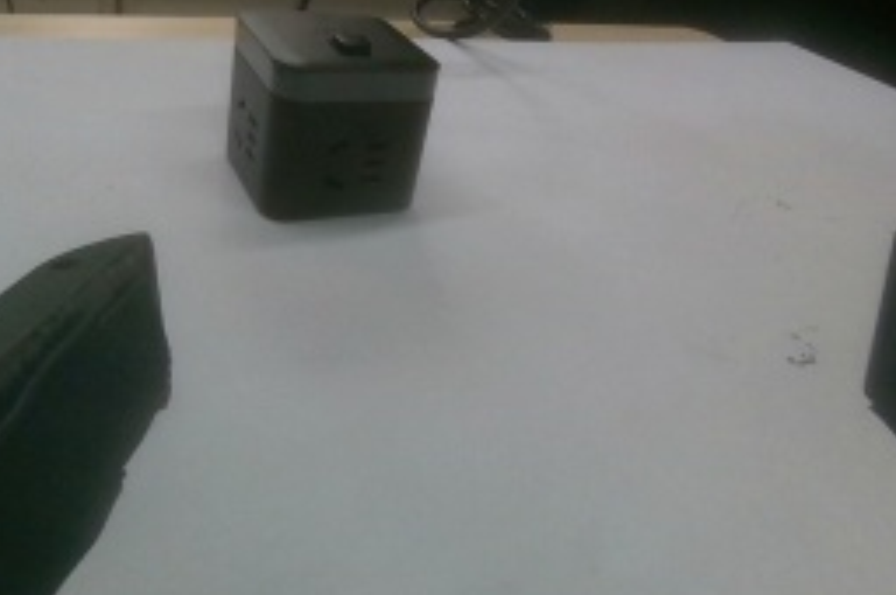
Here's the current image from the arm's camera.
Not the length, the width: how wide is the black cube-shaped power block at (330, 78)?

Around 7 centimeters across.

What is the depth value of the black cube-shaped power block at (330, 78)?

24 centimeters or so.

